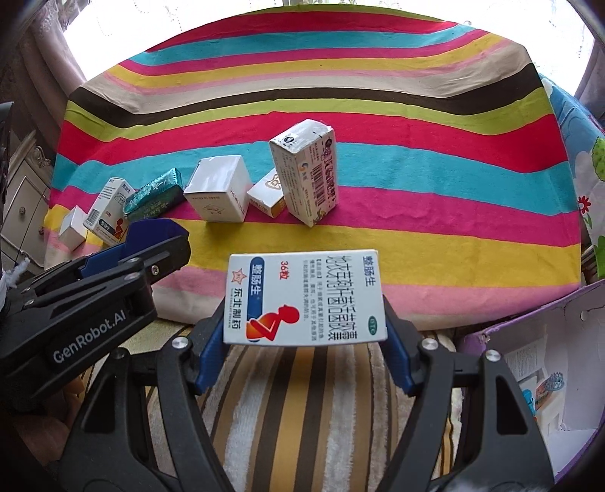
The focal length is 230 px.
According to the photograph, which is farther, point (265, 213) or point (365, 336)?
point (265, 213)

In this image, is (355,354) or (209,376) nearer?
(209,376)

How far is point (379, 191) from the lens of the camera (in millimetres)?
193

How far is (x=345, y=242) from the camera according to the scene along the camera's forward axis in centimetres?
17.2

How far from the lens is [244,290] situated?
0.091 metres

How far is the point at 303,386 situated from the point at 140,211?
21.0 cm

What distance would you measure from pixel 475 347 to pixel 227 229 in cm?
21.5

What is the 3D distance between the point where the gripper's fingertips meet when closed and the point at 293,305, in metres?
0.043

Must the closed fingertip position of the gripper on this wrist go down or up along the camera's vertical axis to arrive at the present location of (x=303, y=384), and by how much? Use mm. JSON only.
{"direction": "down", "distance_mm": 36}

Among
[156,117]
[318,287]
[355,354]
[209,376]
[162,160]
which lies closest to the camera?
[209,376]

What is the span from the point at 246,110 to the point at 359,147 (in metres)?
0.179

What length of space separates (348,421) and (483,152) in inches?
11.98

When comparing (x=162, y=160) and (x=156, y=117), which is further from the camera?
(x=156, y=117)

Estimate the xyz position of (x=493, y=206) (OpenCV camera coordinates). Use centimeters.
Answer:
(18.5, -2.9, 17.4)

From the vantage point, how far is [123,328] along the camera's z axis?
55mm

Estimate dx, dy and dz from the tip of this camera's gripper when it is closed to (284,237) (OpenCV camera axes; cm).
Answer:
(-1.8, -3.5, 4.9)

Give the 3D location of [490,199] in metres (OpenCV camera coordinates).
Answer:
(0.185, -0.037, 0.178)

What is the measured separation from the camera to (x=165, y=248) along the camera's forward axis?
0.374ft

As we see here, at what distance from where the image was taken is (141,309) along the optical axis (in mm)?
63

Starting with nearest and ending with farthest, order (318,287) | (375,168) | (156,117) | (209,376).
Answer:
(209,376)
(318,287)
(375,168)
(156,117)

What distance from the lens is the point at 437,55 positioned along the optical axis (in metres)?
0.290

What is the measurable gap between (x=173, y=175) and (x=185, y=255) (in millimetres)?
113

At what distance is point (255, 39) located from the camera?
1.246 ft

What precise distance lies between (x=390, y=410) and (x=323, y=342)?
5.2 centimetres

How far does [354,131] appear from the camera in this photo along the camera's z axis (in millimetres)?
240

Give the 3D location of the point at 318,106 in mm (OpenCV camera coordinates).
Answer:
(15, -172, 277)

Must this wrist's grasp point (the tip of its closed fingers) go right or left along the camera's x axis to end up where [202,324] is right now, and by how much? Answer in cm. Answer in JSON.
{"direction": "left", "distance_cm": 4.4}
